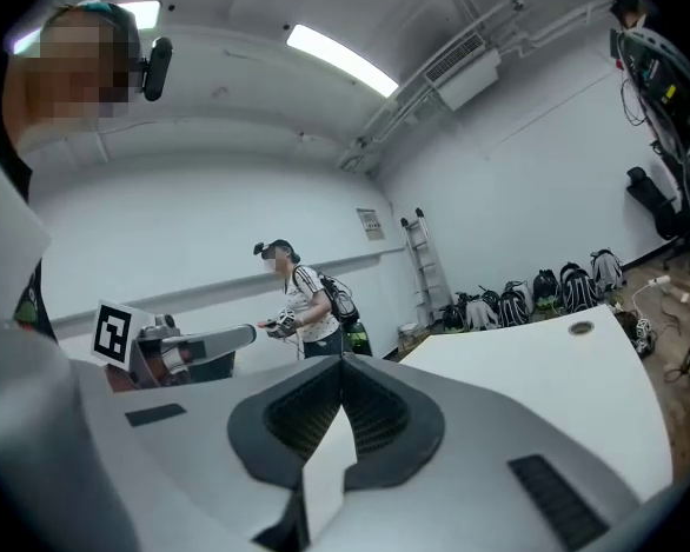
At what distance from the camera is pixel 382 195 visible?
307.8cm

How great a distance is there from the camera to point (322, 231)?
2114 mm

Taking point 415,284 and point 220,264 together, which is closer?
point 220,264

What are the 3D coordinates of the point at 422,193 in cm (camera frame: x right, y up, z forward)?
(125.6, 132.3, 257.9)

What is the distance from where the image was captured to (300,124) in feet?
5.952

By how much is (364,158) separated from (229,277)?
2714 mm

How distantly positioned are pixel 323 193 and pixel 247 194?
100.6 centimetres

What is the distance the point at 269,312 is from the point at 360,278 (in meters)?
1.230

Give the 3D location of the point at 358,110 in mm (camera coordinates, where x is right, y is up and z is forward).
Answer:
(197, 2283, 1880)

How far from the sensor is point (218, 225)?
4.777 ft

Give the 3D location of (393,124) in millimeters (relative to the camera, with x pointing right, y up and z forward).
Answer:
(722, 2191, 2029)

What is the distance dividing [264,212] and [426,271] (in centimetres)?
253.9

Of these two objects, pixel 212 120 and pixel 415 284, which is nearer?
pixel 212 120

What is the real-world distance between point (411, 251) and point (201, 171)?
3128 mm

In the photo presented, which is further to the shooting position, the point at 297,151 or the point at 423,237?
the point at 423,237

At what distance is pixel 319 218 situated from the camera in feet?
7.030

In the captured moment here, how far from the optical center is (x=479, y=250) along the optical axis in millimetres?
2132

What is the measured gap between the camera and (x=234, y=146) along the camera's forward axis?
1.635 m

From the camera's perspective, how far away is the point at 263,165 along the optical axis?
74.06 inches

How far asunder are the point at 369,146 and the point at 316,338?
2.776 meters

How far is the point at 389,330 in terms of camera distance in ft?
7.799
